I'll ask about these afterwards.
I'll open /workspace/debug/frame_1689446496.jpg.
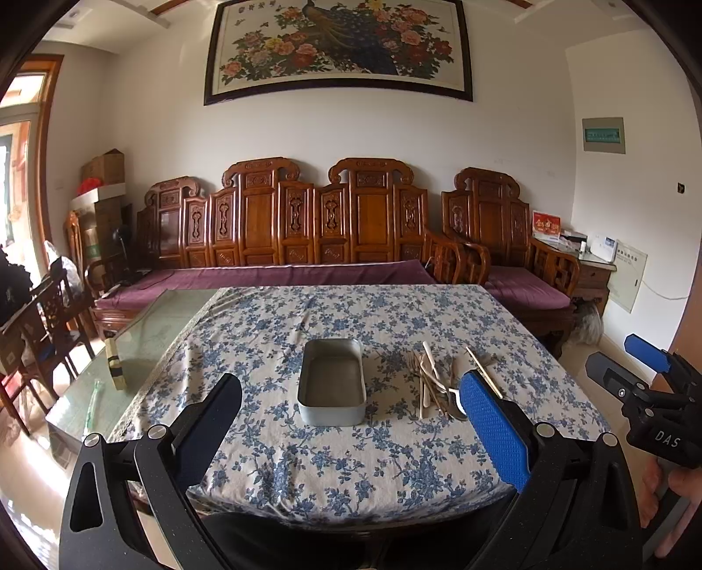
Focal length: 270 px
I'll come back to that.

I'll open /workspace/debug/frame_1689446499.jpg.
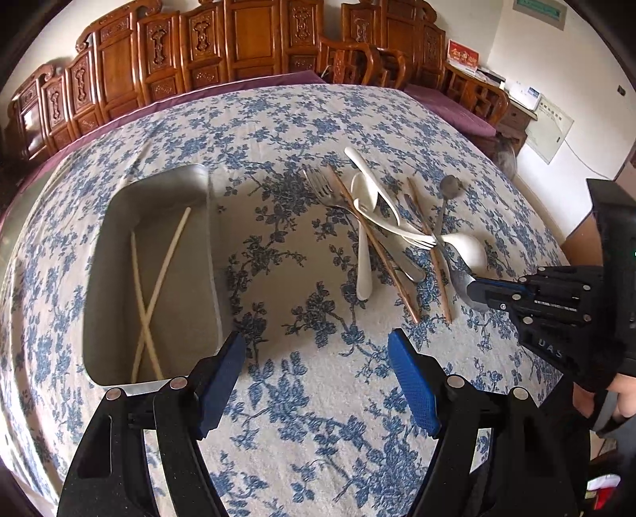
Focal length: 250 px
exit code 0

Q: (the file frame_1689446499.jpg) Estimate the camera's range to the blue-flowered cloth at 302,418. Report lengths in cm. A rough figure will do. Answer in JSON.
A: {"result_cm": 16}
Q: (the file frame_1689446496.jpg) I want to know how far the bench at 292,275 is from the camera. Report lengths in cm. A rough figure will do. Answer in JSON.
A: {"result_cm": 144}
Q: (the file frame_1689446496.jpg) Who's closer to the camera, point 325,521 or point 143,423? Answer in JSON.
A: {"result": "point 325,521"}
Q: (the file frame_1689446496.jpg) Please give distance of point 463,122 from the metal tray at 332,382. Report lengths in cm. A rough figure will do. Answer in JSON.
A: {"result_cm": 178}
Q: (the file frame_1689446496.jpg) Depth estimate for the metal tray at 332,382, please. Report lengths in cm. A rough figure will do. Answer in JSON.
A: {"result_cm": 56}
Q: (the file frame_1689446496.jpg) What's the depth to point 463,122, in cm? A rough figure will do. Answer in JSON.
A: {"result_cm": 140}
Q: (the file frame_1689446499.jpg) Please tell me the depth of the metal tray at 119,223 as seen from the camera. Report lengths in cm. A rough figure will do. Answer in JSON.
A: {"result_cm": 20}
